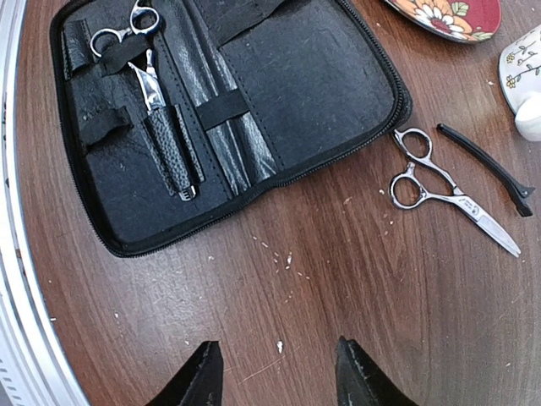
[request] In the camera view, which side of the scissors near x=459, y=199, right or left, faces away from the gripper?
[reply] Right
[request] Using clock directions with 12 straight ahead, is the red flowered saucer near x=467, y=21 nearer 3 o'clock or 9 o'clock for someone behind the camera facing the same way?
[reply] 3 o'clock
